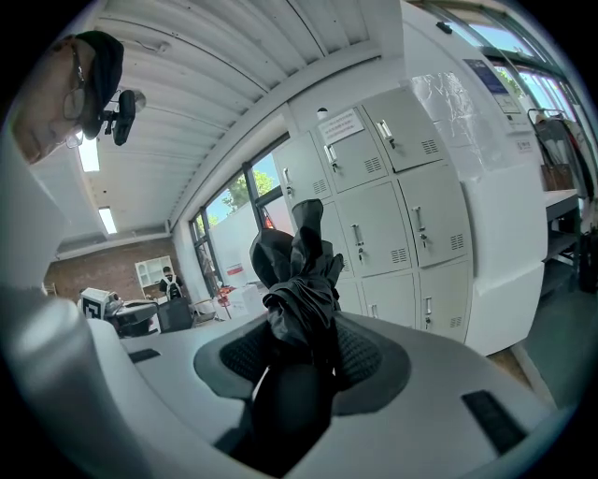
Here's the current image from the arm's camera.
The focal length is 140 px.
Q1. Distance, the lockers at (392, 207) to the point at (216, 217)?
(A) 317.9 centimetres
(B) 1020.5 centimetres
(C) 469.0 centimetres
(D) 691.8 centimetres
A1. A

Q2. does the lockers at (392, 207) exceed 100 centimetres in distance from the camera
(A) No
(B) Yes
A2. A

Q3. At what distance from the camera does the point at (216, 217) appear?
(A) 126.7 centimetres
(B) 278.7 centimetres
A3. B

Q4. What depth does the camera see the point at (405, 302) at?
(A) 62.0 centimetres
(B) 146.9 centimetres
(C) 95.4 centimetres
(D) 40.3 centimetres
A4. A

